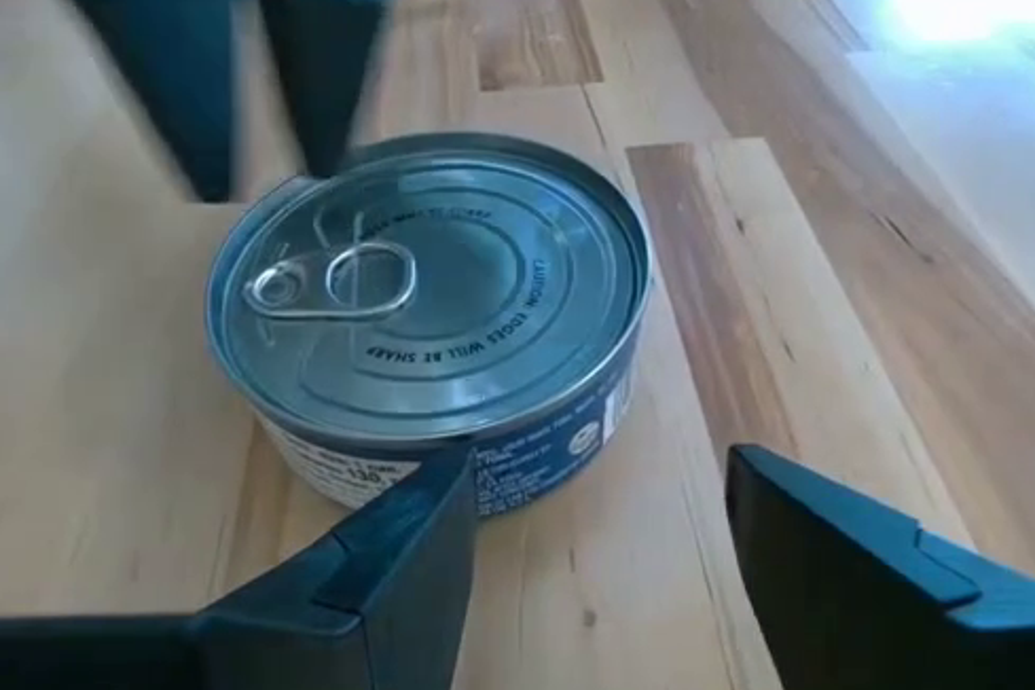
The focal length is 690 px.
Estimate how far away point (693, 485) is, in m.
0.136
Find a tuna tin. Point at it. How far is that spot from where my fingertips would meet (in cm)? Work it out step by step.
Where the fingertips would meet: pixel (614, 473), depth ≈ 10.9 cm
Tuna tin: pixel (432, 280), depth ≈ 13.1 cm
Forward = object depth − fingertip depth = 13.1 − 10.9 = 2.2 cm
Right of the fingertips ≈ -3.3 cm
Down from the fingertips ≈ -3.3 cm
Total distance = √(forward² + right² + down²) = √(2.2² + (-3.3)² + (-3.3)²) = 5.2 cm
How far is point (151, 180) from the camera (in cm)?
20.6
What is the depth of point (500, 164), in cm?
14.9
